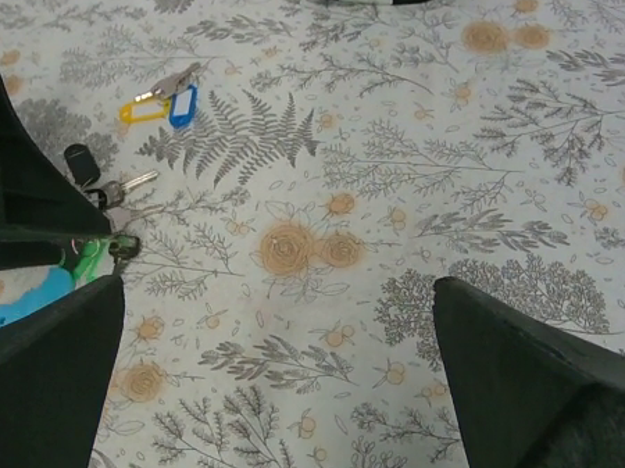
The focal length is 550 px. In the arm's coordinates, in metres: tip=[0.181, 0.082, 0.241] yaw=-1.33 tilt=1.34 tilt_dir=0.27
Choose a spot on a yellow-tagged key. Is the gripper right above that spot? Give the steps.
Yellow-tagged key: pixel (150, 110)
Going straight down, the gripper lands at: (328, 408)
Error right in the image ≈ -0.149 m
Error up in the image ≈ 0.258 m
Image right, in the arm's axes = (cos(yaw), sin(yaw)) = (cos(-1.33), sin(-1.33)) = (0.238, -0.971)
Image up, in the arm's axes = (-sin(yaw), cos(yaw)) = (0.971, 0.238)
Move = error right × image right + error up × image up = -0.149 × (0.238, -0.971) + 0.258 × (0.971, 0.238) = (0.215, 0.206) m
Target = tip + move = (0.181, 0.082) + (0.215, 0.206) = (0.396, 0.288) m
Length of the move = √(0.215² + 0.206²) = 0.298 m
Lined up (within 0.02 m)? 0.298 ≥ 0.02, so no
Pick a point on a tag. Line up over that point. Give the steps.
Tag: pixel (184, 104)
Going straight down, the gripper lands at: (328, 408)
Error right in the image ≈ -0.118 m
Error up in the image ≈ 0.260 m
Image right, in the arm's axes = (cos(yaw), sin(yaw)) = (cos(-1.33), sin(-1.33)) = (0.238, -0.971)
Image up, in the arm's axes = (-sin(yaw), cos(yaw)) = (0.971, 0.238)
Move = error right × image right + error up × image up = -0.118 × (0.238, -0.971) + 0.260 × (0.971, 0.238) = (0.224, 0.176) m
Target = tip + move = (0.181, 0.082) + (0.224, 0.176) = (0.405, 0.258) m
Length of the move = √(0.224² + 0.176²) = 0.285 m
Lined up to begin with (within 0.02 m)? 0.285 ≥ 0.02, so no
